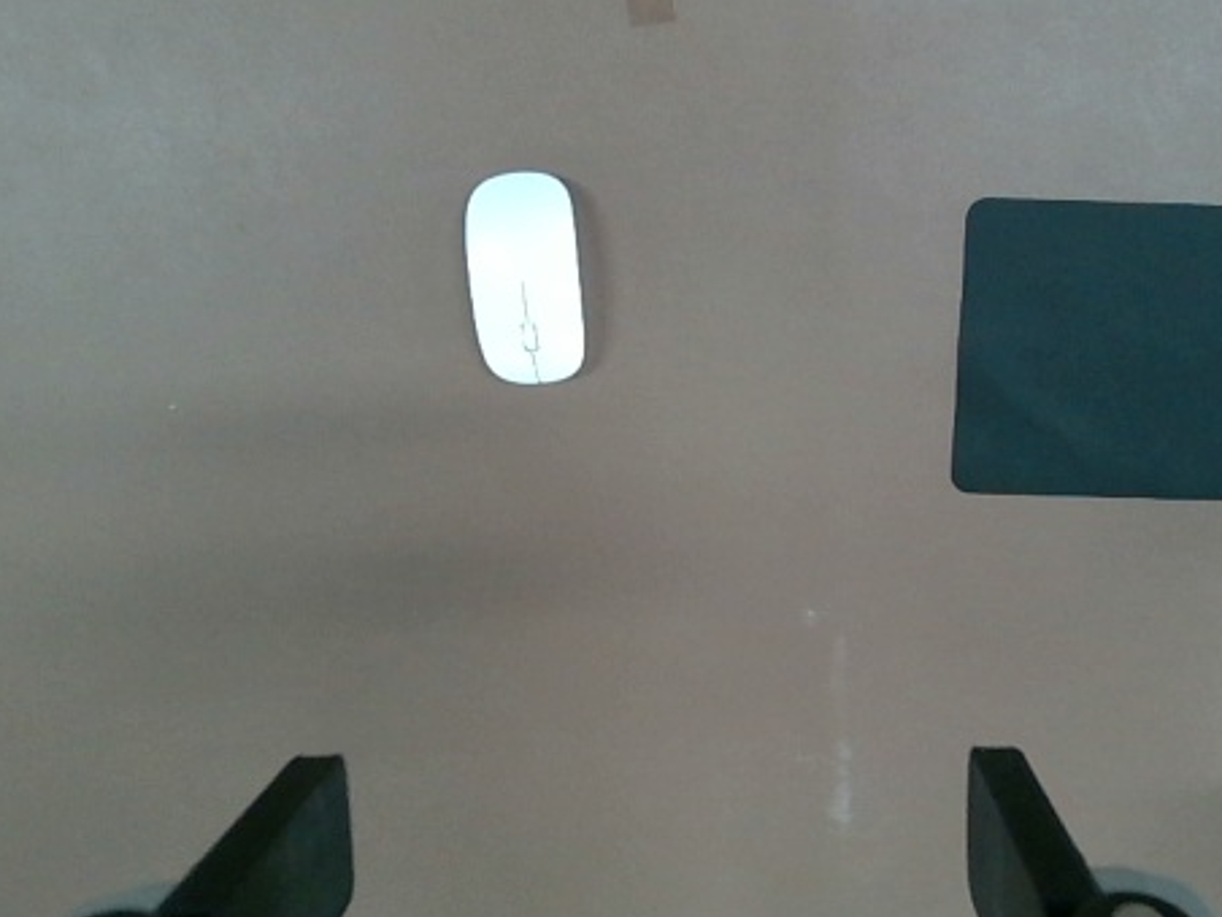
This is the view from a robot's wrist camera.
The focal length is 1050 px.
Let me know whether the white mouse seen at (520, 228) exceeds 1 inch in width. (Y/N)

Y

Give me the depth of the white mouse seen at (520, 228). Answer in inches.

21.9

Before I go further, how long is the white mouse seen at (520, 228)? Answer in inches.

4.4

